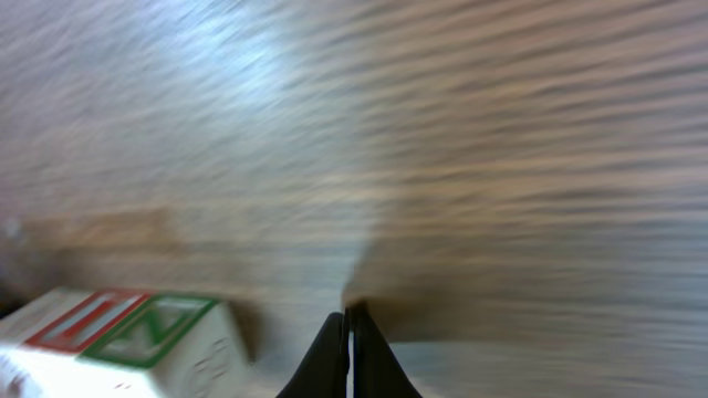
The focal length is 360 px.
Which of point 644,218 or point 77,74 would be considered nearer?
point 644,218

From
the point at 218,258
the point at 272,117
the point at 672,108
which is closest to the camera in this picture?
the point at 672,108

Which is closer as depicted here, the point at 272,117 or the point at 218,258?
the point at 272,117

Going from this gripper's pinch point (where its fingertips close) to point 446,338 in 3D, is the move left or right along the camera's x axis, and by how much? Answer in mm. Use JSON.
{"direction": "right", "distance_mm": 24}

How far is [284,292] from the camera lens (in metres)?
0.101

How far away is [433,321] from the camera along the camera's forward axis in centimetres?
8.8

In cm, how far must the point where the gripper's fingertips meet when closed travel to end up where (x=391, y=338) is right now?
1.1

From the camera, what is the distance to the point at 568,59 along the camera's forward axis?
5.8cm

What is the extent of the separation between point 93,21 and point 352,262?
8.7 centimetres

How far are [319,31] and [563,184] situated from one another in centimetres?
5.4

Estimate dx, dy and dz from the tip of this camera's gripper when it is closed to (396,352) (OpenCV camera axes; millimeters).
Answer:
(13, 7, 2)

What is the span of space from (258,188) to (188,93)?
0.028 metres

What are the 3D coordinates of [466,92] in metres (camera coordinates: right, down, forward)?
(0.021, -0.019, 0.065)

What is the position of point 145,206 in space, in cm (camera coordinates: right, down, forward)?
(-6.2, 0.3, 10.7)

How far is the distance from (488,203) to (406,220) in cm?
1.7

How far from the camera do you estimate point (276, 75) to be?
0.076 m

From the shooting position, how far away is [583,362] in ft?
0.258

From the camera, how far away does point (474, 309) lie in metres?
0.083

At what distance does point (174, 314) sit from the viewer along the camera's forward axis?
10.7 cm

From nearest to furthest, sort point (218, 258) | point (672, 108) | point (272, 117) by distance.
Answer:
1. point (672, 108)
2. point (272, 117)
3. point (218, 258)

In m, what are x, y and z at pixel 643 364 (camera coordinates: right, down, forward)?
(0.061, 0.035, 0.074)

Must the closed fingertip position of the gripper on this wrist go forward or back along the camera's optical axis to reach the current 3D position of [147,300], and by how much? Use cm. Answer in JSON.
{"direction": "forward", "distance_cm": 2.4}

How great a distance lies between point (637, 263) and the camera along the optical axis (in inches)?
2.62

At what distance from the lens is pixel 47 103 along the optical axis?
0.341ft

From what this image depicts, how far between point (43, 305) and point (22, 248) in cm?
2.9

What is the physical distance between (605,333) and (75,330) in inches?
5.64

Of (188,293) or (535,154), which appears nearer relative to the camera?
(535,154)
